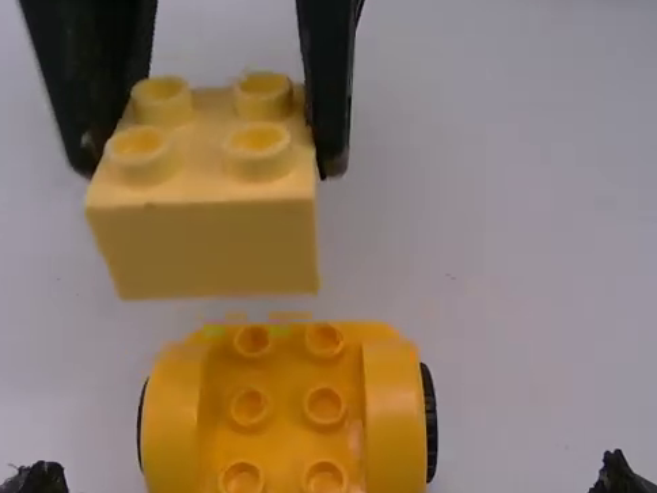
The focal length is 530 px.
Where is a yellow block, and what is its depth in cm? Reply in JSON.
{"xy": [201, 192], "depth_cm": 7.2}
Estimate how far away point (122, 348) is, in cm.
15.1
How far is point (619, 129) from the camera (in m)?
0.201
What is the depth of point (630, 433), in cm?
13.0
